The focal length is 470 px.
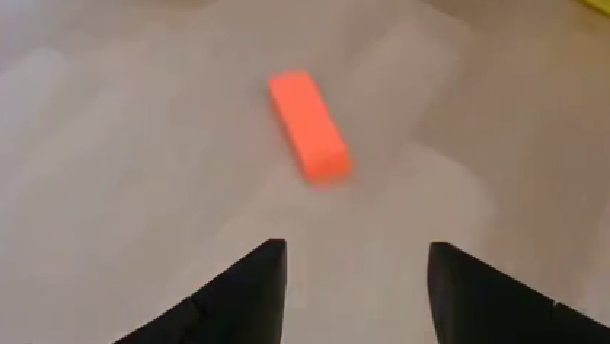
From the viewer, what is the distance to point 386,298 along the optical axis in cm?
18.8

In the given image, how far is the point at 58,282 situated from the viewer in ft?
0.594

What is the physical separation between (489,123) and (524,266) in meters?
0.079

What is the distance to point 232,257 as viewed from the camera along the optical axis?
0.192 metres

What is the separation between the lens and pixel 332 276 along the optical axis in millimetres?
191

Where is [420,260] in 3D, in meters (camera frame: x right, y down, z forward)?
(0.049, 0.037, 0.198)

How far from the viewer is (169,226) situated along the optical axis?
0.648 ft

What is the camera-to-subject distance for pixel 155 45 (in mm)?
254

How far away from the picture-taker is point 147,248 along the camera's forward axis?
0.628ft

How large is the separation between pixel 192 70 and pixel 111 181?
0.074 metres

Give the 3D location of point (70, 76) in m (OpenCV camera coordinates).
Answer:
(-0.118, -0.048, 0.238)

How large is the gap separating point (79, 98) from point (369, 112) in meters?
0.143

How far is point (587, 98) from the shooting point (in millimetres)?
260

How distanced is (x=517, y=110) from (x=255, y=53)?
0.473 ft

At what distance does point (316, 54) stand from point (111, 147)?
0.386 ft

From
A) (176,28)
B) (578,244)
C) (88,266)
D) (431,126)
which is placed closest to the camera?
(88,266)

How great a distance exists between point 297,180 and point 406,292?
0.224ft

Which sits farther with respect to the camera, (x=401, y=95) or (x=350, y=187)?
(x=401, y=95)

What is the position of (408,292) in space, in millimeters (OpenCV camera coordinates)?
(42, 49, 190)

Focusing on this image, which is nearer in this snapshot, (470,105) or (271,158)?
(271,158)

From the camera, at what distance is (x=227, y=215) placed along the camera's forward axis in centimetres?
20.3

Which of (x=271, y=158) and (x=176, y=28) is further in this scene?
(x=176, y=28)

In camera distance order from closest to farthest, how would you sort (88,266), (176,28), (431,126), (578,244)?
(88,266) → (578,244) → (431,126) → (176,28)
